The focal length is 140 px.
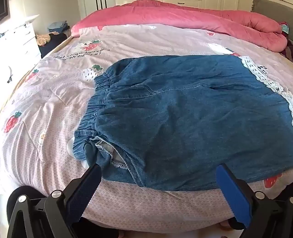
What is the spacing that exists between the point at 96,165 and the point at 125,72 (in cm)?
25.3

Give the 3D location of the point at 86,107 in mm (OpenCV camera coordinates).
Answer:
(-121, -24, 264)

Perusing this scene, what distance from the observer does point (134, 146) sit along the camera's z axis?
6.91 inches

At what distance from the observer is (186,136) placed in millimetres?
200

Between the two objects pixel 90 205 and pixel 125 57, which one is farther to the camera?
pixel 125 57

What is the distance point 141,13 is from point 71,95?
670 mm

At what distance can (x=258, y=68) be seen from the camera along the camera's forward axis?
361 mm

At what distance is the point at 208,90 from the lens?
0.261 metres

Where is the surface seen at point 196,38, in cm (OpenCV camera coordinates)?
(20.7, -35.0, 50.7)

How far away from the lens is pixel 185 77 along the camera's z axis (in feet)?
0.988

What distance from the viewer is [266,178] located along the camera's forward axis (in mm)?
148

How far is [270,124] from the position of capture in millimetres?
194

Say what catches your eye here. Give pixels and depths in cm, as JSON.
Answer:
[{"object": "bed", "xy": [43, 123], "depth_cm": 24.3}, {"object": "pink quilt", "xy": [180, 15], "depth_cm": 61.1}]

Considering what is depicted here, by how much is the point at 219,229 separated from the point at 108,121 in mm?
678

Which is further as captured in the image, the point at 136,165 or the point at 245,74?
the point at 245,74

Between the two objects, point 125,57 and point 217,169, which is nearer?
point 217,169

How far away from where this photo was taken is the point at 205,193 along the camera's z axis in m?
0.164

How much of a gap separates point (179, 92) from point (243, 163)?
171 mm
